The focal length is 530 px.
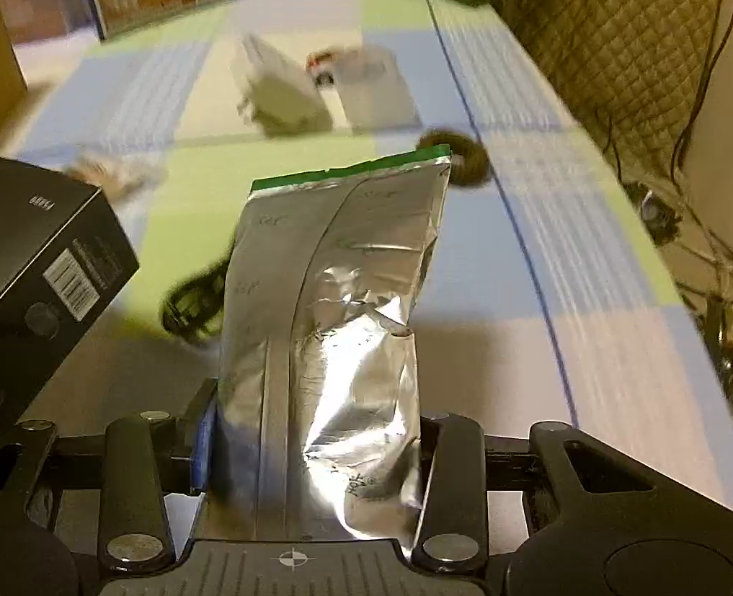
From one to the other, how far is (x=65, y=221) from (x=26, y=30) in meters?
0.534

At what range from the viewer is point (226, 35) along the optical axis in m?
0.488

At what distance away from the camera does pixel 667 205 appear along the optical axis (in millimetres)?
772

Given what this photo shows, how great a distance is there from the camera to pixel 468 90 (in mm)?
419

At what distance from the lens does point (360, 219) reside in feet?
0.456

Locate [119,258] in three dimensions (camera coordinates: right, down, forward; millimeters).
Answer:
(-94, -15, 191)

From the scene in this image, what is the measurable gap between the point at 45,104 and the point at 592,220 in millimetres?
473

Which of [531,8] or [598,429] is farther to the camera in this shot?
[531,8]

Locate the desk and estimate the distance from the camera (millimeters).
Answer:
[618,341], 266 millimeters

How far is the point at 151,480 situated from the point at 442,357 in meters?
0.202

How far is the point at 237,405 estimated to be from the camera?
110 mm

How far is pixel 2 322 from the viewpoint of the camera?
0.146m

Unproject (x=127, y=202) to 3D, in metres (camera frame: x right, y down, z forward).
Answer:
(-0.158, -0.063, 0.331)

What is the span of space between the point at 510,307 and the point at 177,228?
20.1 centimetres

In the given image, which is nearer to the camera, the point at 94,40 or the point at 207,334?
the point at 207,334

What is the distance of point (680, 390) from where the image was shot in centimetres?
24.6

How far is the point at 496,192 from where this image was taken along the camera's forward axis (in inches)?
13.31

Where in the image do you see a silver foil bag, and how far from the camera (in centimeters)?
(337,313), 11.8 centimeters

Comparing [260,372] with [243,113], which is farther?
[243,113]
